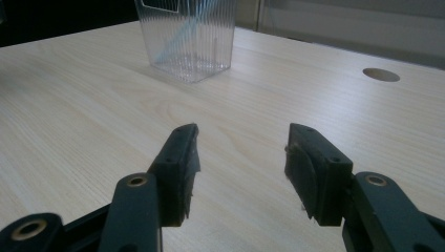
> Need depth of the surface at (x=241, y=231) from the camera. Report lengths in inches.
approx. 5.6 in
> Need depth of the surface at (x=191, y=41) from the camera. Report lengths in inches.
approx. 10.4 in
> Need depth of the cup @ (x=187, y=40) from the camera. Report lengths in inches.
approx. 10.4 in
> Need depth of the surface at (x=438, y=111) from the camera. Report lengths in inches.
approx. 10.0 in
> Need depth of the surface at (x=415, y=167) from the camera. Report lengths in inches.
approx. 7.3 in
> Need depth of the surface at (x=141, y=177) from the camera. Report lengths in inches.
approx. 2.7 in
